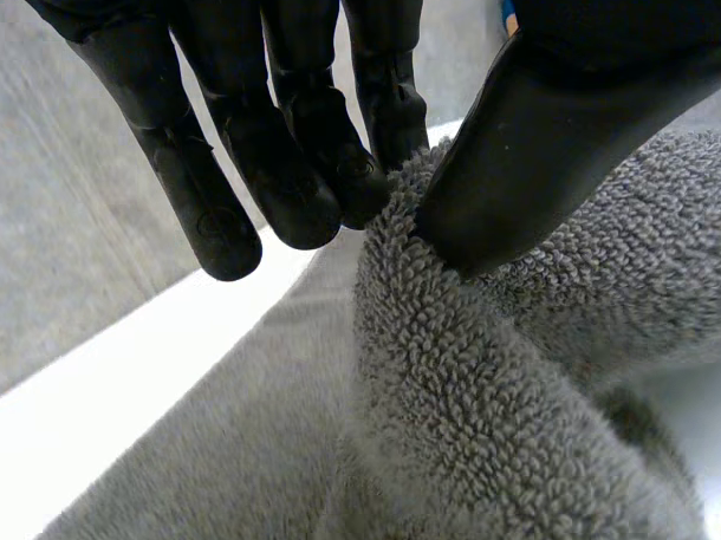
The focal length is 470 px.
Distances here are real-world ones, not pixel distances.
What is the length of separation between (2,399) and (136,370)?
19.7cm

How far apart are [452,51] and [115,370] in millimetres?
1038

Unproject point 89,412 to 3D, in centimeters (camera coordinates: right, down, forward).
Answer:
(-20.3, 10.7, 34.6)

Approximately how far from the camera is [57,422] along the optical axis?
1.166 feet

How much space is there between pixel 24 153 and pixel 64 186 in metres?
0.049

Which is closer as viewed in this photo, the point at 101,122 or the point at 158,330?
the point at 158,330

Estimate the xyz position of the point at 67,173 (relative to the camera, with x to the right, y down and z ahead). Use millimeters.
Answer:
(-335, -111, 531)

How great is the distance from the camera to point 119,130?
0.573 metres

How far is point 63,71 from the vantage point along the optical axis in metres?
0.529

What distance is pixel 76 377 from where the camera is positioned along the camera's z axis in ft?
1.432

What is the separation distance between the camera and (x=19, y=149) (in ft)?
1.635

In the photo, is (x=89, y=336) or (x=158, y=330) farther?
(x=89, y=336)

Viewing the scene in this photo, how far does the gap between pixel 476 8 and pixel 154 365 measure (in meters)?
1.225

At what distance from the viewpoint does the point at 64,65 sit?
1.738 ft

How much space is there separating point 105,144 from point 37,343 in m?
0.242

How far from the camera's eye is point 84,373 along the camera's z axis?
43.4 centimetres

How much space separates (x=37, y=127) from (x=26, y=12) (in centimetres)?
12.3

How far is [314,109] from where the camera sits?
5.56 inches

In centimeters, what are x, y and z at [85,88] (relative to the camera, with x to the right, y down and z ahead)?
(-32.3, -21.4, 54.5)

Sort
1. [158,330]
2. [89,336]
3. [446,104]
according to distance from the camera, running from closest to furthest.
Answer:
[158,330] < [89,336] < [446,104]

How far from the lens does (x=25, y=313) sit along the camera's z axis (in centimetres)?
49.9

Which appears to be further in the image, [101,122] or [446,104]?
[446,104]

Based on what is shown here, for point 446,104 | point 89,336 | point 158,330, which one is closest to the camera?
point 158,330
